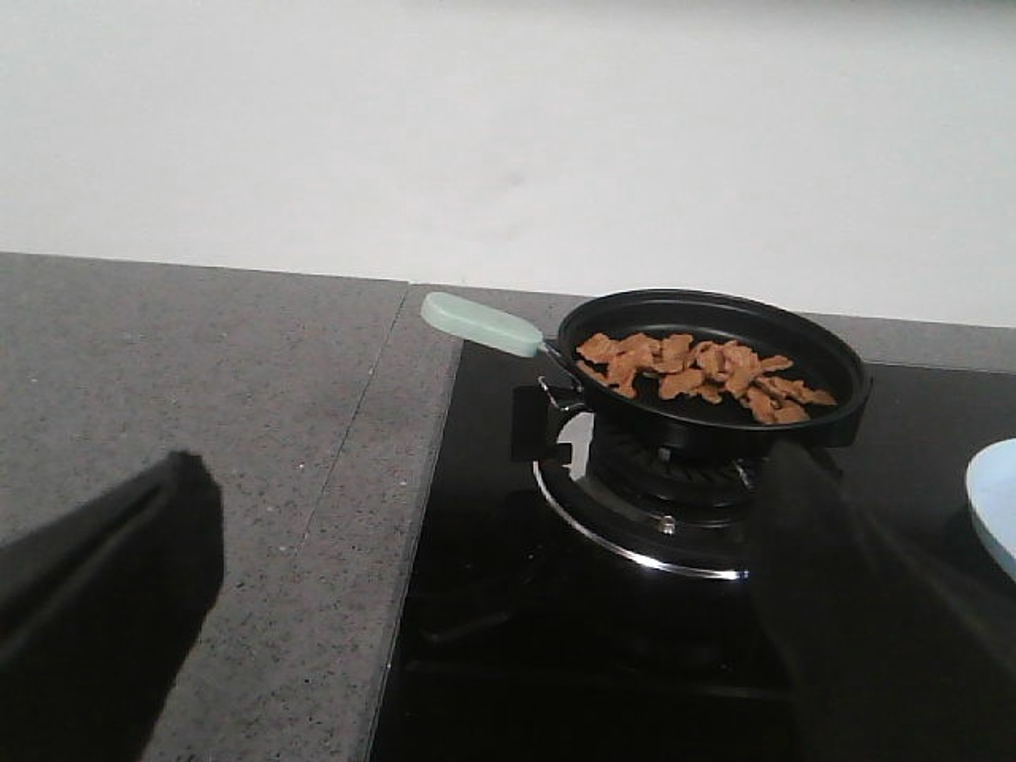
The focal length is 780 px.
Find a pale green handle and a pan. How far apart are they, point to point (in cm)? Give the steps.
Pale green handle: at (456, 316), depth ≈ 38.7 cm
Pan: at (692, 427), depth ≈ 36.4 cm
Difference across the image ≈ 12.4 cm
Depth difference = 38.7 − 36.4 = 2.3 cm
Distance = √(difference across the image² + depth difference²) = √(12.4² + 2.3²) = 12.6 cm
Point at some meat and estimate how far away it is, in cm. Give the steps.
Pixel: (707, 369)
Edges: (578, 349), (833, 397)
Apparent size = √((833 − 578)² + (397 − 349)²) = 259 px
Actual size ≈ 14.5 cm
Depth = focal length × actual size ÷ apparent size = 780 × 14.5 ÷ 259 = 43.7 cm
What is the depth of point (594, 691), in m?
0.333
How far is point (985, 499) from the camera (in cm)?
45.3
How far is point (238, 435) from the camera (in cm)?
48.7
